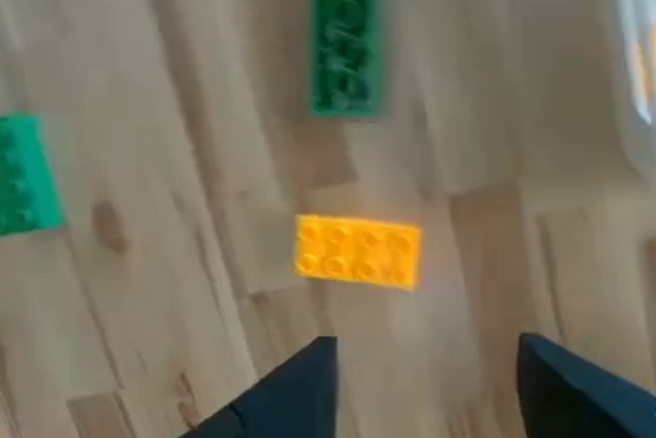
<question>In a horizontally flipped copy of this photo, is the yellow-orange block at (362, 252) to the left or right of the green block at (2, 140)?</question>
<answer>left</answer>
<question>Relative to the green block at (2, 140), is a rightward gripper move in the camera view a move away from or toward it?</question>
<answer>away from</answer>
